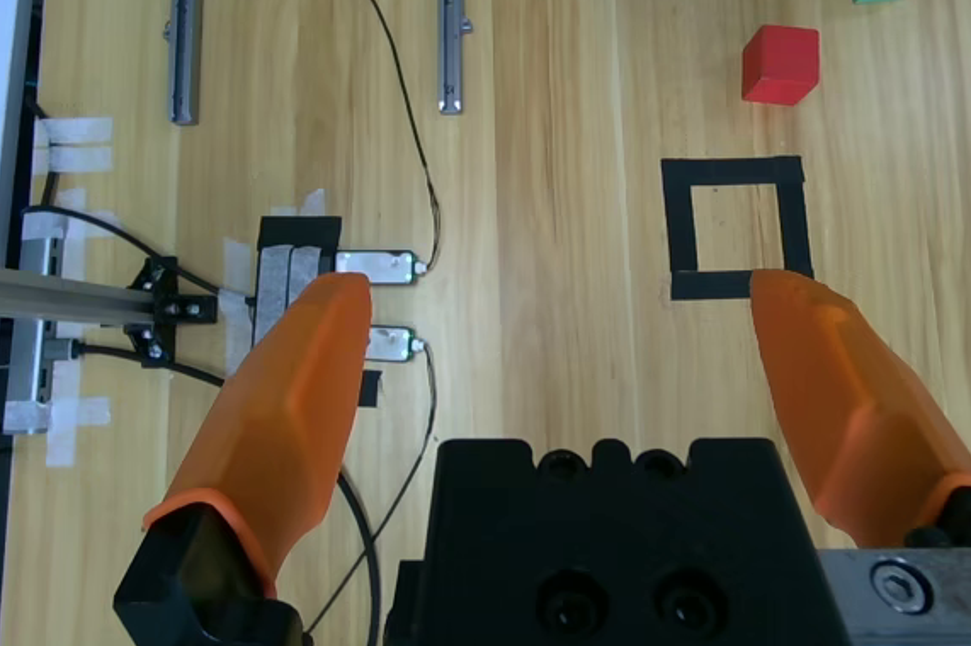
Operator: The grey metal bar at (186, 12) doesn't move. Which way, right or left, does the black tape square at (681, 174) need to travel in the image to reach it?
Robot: Left
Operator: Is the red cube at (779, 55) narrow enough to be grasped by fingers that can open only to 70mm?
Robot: Yes
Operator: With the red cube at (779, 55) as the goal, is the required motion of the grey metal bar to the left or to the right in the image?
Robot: Right
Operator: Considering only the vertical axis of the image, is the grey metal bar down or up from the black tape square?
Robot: Up
